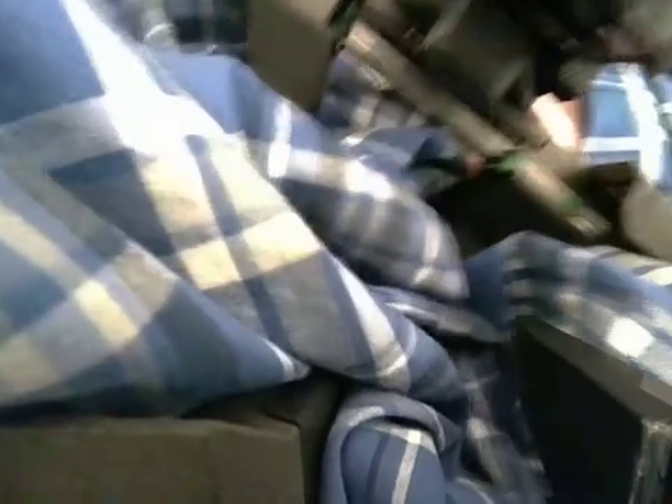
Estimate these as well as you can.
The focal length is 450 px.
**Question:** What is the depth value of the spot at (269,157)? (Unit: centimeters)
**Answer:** The depth is 7.6 cm.

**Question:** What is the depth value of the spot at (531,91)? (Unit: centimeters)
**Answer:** The depth is 10.0 cm.

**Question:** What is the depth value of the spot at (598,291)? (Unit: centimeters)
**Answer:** The depth is 9.2 cm.

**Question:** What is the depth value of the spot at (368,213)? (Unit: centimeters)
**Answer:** The depth is 8.1 cm.

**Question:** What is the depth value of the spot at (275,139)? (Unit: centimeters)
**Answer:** The depth is 7.6 cm.

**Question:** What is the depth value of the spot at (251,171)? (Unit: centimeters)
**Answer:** The depth is 6.4 cm.

